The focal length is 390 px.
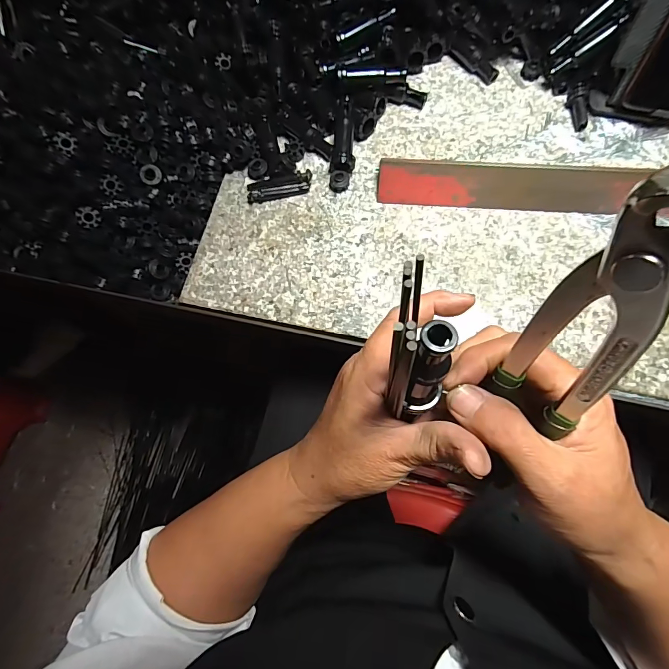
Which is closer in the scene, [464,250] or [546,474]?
[546,474]

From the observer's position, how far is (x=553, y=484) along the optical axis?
0.165 metres

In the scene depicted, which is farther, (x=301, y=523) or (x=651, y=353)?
(x=651, y=353)

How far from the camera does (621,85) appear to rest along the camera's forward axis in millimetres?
350

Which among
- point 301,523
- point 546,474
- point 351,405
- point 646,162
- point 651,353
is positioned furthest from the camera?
point 646,162

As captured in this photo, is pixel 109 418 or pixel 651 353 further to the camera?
pixel 109 418

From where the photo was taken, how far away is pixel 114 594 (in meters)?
0.246

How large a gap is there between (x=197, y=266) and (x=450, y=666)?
1.104 ft

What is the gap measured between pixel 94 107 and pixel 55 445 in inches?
44.95

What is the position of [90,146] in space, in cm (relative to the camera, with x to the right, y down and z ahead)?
(-22.5, -17.3, 35.6)

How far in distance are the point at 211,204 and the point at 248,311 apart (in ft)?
0.386

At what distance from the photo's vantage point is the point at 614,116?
368 mm

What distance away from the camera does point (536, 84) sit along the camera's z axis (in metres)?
0.392

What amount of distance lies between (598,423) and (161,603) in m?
0.262

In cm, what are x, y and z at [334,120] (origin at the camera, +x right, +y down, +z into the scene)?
(0.0, -20.2, 36.5)

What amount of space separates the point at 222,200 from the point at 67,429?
3.684 ft

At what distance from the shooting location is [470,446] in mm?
166

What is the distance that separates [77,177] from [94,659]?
36.7cm

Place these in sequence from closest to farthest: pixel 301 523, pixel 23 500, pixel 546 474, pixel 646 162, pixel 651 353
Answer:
1. pixel 546 474
2. pixel 301 523
3. pixel 651 353
4. pixel 646 162
5. pixel 23 500

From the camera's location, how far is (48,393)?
111.6 cm

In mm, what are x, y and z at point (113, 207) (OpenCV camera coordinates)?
(-198, -114, 346)

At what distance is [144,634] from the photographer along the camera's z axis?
0.230 m

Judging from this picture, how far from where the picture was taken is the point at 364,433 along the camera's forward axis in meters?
0.200
